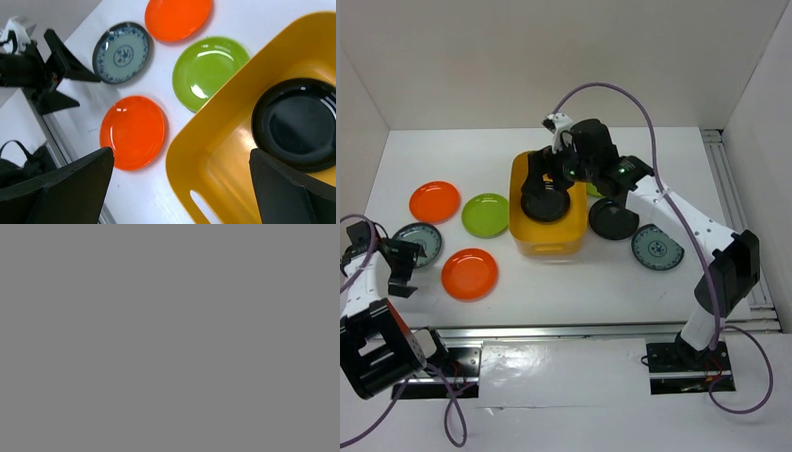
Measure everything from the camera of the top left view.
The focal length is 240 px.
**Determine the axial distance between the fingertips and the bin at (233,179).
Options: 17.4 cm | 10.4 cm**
10.4 cm

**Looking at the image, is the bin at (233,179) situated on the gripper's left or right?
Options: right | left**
right

